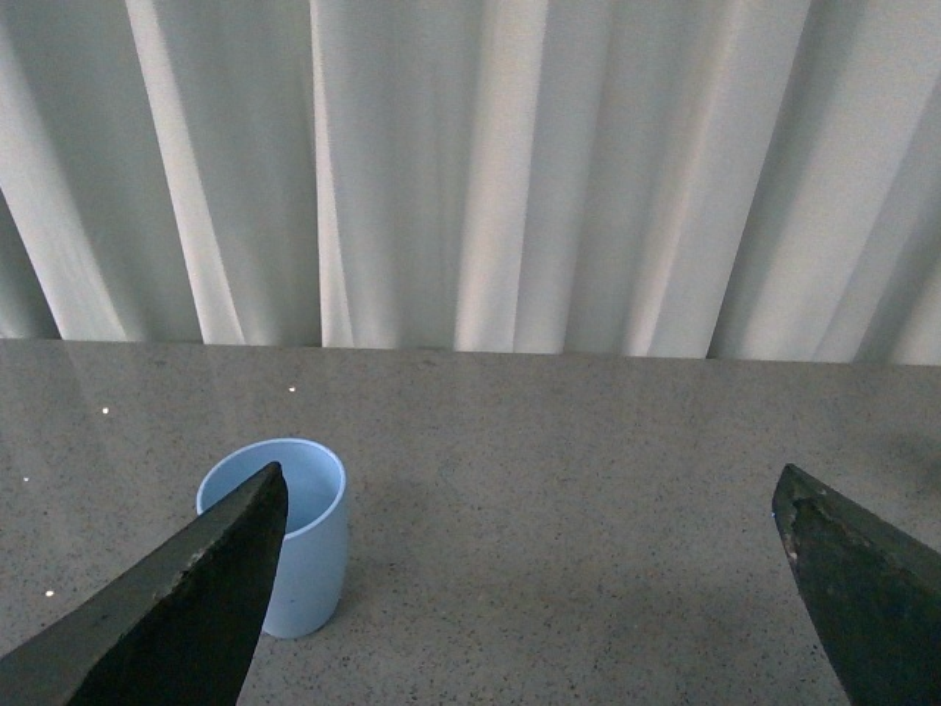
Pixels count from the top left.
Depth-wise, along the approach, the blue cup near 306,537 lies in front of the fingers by 137 mm.
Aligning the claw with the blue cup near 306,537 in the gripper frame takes 92 mm to the left and 158 mm down.
